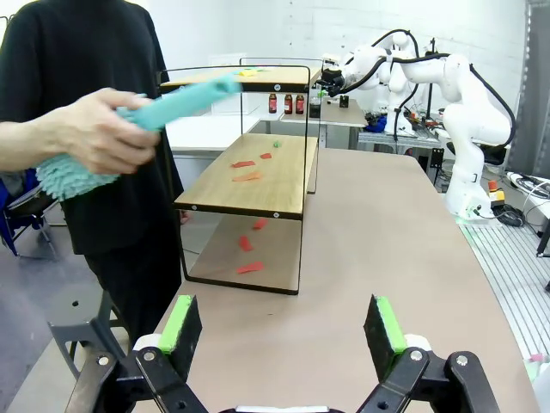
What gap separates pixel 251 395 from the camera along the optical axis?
13.92 inches

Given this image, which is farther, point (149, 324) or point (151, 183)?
point (149, 324)

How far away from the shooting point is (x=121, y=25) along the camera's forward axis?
20.64 inches

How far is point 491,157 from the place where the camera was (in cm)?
227.2

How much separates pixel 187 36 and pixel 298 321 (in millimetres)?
2644

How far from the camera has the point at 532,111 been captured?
2.806 m

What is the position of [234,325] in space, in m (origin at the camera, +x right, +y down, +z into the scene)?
(-0.070, 0.176, 0.459)

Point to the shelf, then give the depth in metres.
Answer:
(258,181), 0.534 metres

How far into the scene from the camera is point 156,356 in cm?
9.2

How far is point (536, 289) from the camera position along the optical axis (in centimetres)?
67.0

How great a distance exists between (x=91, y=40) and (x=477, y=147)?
117.9 cm

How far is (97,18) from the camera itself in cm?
47.0

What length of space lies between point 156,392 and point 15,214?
2.349 metres

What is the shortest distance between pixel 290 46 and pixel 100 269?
129.17 inches

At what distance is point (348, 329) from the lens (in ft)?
1.488

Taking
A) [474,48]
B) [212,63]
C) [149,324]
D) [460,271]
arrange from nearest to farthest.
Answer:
[460,271], [149,324], [212,63], [474,48]

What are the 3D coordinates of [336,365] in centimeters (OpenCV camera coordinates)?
(8.0, 21.4, 39.6)

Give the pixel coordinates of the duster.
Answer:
[185, 99]

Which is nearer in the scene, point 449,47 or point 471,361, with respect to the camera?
point 471,361
